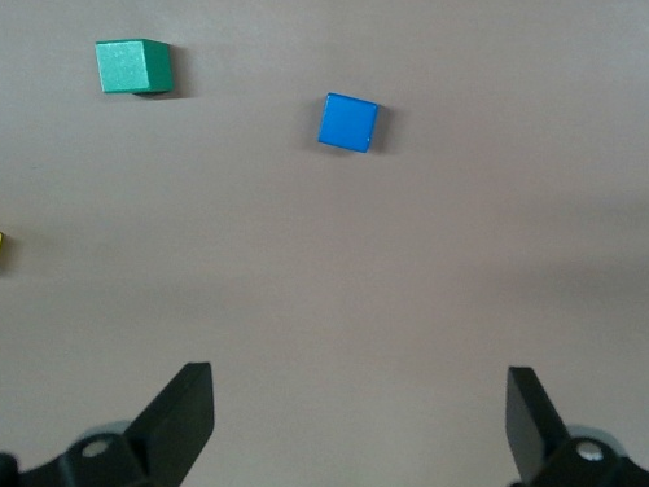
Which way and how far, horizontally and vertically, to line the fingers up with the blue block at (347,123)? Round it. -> 3cm left, 9cm up
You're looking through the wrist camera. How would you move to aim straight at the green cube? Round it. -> 24cm left, 15cm up
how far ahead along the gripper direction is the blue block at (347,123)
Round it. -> 31cm
